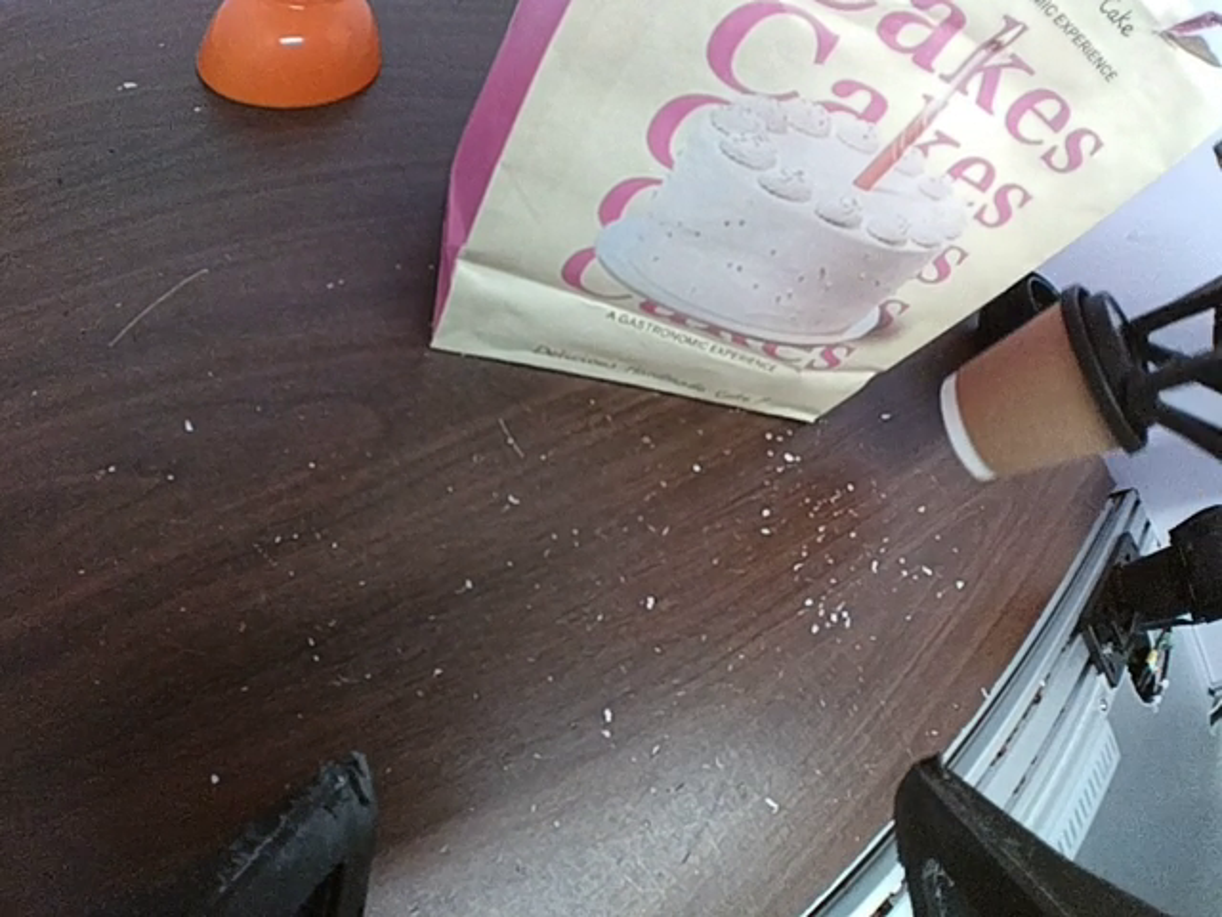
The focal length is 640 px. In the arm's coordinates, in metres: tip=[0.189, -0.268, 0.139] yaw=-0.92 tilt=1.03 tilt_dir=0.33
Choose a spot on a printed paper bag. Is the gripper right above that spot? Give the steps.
Printed paper bag: at (732, 201)
Going straight down, the gripper lands at: (466, 801)
Error right in the picture ≈ 0.034 m
Error up in the picture ≈ 0.167 m
Picture right, in the arm's axes = (cos(yaw), sin(yaw)) = (cos(-0.92), sin(-0.92)) = (0.606, -0.796)
Picture up, in the arm's axes = (-sin(yaw), cos(yaw)) = (0.796, 0.606)
Move = error right * picture right + error up * picture up = 0.034 * (0.606, -0.796) + 0.167 * (0.796, 0.606) = (0.154, 0.074) m
Goal = tip + move = (0.189, -0.268) + (0.154, 0.074) = (0.343, -0.194) m
Length of the move = sqrt(0.154^2 + 0.074^2) = 0.171 m
Lined up (within 0.02 m)? 0.171 >= 0.02, so no
